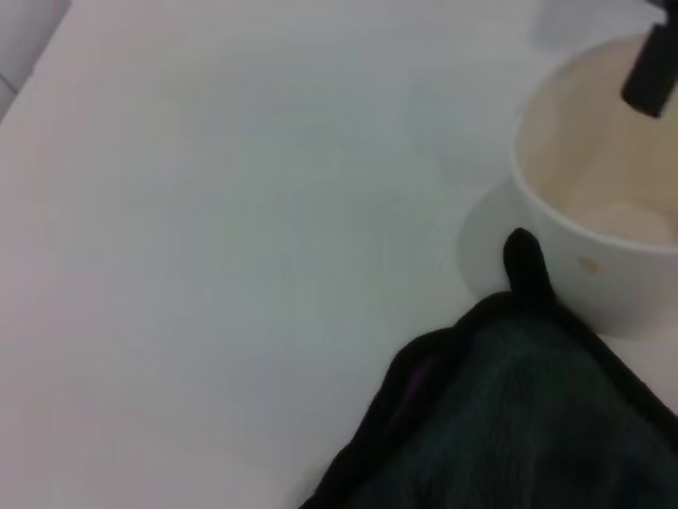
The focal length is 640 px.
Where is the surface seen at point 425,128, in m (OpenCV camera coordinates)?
(0.042, -0.058, 0.290)

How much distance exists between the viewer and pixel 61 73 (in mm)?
377

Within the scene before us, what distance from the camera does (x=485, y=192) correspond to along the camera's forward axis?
26.7cm

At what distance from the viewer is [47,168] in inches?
13.52

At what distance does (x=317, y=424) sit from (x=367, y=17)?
0.21 metres

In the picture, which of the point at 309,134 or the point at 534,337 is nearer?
the point at 534,337

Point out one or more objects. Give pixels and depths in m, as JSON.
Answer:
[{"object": "rag", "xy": [530, 425], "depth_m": 0.211}, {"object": "whitish cup", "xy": [604, 212], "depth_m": 0.246}]

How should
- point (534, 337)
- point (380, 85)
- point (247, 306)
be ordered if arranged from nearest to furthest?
point (534, 337)
point (247, 306)
point (380, 85)

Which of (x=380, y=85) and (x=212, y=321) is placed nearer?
(x=212, y=321)

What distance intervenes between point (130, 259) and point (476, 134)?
6.53 inches

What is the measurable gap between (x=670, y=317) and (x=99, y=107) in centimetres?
29.4

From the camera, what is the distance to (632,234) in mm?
241

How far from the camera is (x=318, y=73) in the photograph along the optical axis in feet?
1.06

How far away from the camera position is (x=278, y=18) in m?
0.35

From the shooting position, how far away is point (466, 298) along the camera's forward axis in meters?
0.25

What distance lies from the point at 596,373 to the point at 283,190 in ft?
0.50

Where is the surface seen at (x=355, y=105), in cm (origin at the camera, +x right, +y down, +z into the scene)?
(1.1, -7.2, 30.7)

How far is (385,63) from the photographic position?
1.031 ft
